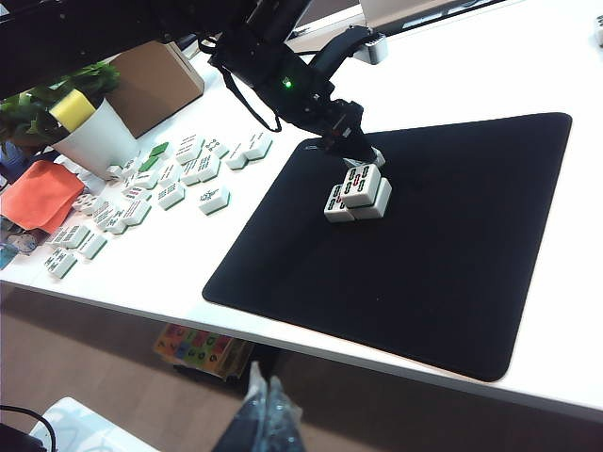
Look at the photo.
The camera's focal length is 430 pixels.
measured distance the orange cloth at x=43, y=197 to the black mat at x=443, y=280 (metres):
0.910
